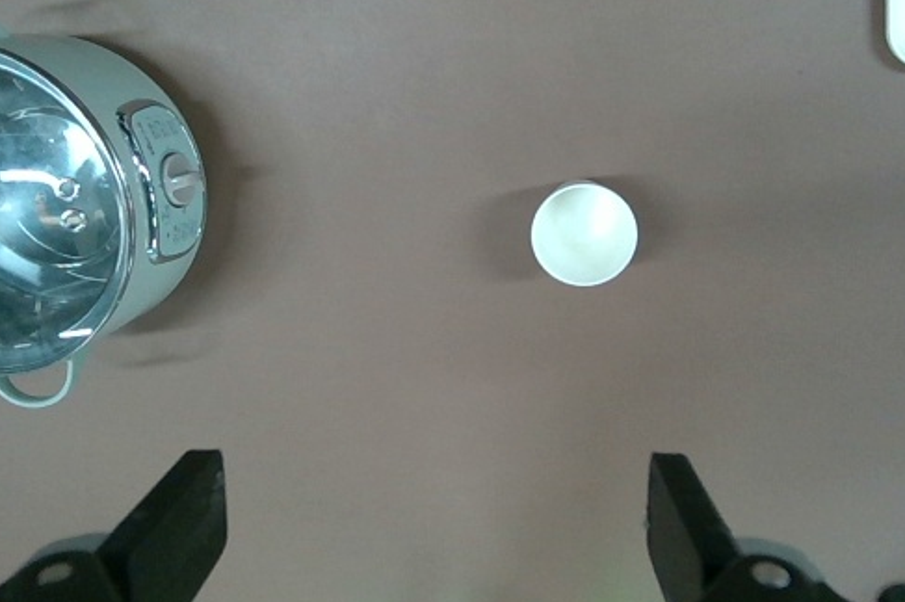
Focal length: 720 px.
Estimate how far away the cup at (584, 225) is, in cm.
54.0
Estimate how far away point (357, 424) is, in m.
0.661
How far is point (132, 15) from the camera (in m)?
0.595
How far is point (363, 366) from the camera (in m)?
0.649
